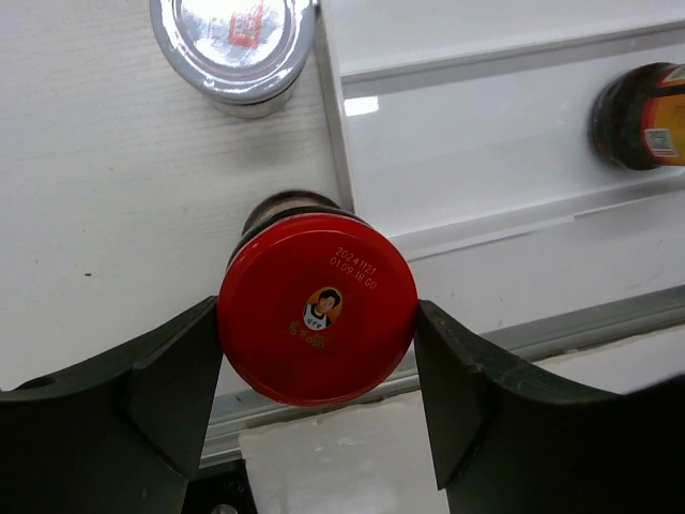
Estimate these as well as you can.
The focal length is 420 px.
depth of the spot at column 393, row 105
Roughly 10.3 in from the viewpoint.
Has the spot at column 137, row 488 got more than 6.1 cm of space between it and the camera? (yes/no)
yes
